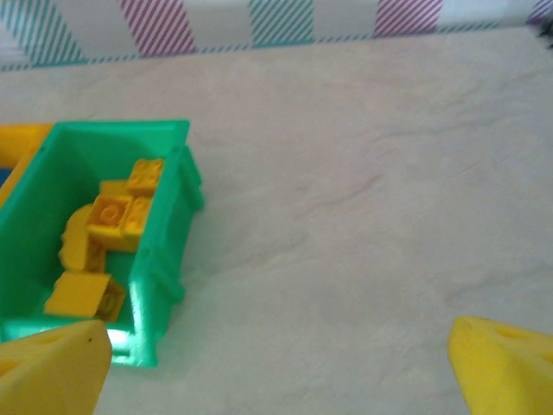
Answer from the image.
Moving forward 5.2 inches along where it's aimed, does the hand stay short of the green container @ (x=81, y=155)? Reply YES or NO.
YES.
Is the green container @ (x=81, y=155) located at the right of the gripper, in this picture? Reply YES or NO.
NO.
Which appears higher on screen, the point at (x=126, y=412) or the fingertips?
The fingertips.
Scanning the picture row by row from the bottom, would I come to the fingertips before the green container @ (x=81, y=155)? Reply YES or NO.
YES.
